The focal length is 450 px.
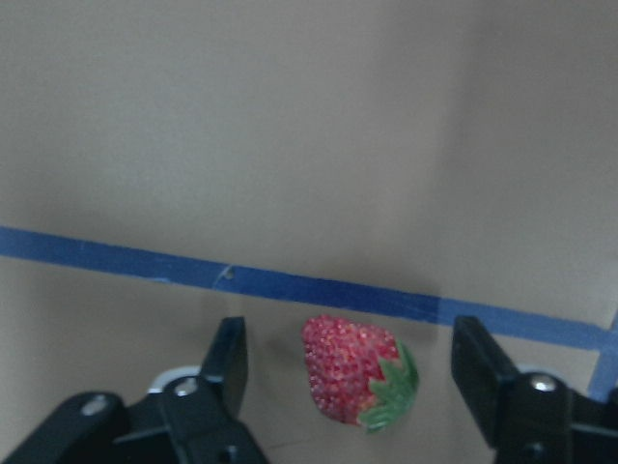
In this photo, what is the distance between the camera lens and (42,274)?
0.480 ft

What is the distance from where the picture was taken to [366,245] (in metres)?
0.146

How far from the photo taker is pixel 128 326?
5.97 inches

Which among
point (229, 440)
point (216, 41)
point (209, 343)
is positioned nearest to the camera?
point (229, 440)

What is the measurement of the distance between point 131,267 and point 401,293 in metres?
0.089

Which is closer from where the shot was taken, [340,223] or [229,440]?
[229,440]

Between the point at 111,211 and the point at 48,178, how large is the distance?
0.069ft

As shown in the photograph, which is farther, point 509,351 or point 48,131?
point 509,351

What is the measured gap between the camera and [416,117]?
137 millimetres

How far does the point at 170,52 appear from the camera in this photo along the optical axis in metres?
0.131

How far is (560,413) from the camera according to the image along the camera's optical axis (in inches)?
3.80

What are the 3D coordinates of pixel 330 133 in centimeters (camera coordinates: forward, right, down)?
(13.8, 0.4, -2.9)

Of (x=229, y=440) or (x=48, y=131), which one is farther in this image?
(x=48, y=131)

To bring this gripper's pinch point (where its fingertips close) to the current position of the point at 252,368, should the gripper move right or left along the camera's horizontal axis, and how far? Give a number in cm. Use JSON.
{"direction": "left", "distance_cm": 3.4}

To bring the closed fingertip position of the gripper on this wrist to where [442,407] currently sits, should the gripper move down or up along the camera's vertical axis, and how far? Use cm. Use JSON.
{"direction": "down", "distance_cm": 2.5}

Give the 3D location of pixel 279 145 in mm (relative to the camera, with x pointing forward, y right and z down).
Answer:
(138, -11, -26)

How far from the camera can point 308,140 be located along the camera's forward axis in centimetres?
13.8

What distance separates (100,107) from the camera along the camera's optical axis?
13.4 cm

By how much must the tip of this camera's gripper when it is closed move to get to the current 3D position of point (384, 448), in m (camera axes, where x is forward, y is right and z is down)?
(0.007, 0.014, 0.041)

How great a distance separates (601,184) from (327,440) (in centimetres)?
12.7

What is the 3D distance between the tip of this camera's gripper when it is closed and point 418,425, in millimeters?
41

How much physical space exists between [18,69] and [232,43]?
0.206 ft

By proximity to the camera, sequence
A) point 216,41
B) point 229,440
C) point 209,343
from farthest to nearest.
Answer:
point 209,343 → point 216,41 → point 229,440

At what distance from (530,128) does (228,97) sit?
0.303 feet

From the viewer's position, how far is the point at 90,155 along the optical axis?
13.8 centimetres

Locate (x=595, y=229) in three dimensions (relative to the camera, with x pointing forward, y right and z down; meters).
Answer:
(0.147, 0.091, 0.000)

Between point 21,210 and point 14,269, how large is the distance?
0.020m
